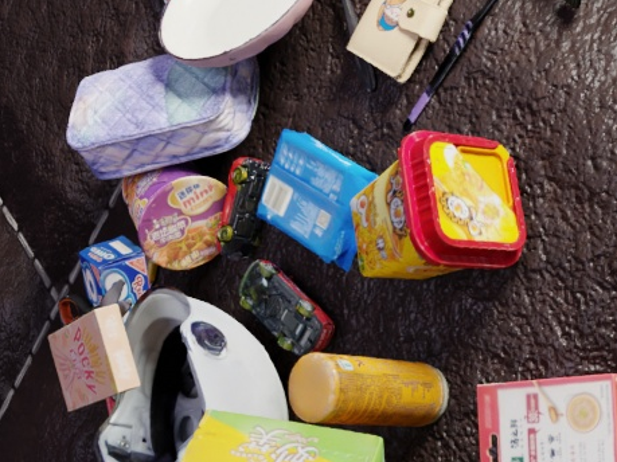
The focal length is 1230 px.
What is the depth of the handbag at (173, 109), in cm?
129.0
